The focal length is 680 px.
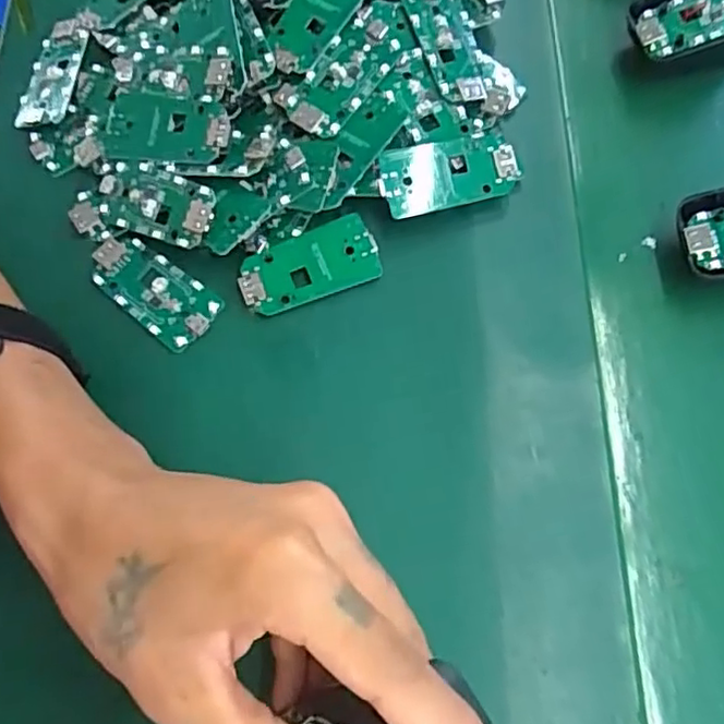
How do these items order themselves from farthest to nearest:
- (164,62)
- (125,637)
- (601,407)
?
(164,62), (601,407), (125,637)

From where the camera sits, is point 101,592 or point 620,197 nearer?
point 101,592

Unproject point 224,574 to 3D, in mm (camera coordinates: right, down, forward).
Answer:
(-37, 57, 182)

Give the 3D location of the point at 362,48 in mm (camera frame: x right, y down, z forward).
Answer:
(0, -147, 319)

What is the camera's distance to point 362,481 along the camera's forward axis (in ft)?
0.964

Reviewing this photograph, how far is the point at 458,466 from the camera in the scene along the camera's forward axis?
292 mm

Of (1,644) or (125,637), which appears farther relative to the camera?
(1,644)

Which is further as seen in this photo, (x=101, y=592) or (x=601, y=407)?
(x=601, y=407)

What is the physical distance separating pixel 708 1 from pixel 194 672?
0.382 m

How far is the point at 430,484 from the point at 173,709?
0.451 feet

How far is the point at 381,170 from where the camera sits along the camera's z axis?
1.013 feet

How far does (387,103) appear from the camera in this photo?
315mm

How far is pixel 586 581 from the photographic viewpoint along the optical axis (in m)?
0.265

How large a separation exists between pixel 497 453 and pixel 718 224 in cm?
14.6

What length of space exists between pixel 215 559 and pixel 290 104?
0.216m

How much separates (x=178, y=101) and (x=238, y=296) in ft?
0.312

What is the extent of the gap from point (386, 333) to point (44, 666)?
19.0 cm

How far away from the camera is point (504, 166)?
0.316 meters

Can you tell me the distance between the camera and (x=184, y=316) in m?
0.305

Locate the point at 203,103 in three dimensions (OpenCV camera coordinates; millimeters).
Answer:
(-72, -117, 309)

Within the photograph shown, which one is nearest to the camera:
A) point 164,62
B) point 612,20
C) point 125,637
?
point 125,637

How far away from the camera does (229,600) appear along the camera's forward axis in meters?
0.182

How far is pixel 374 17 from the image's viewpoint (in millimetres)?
323
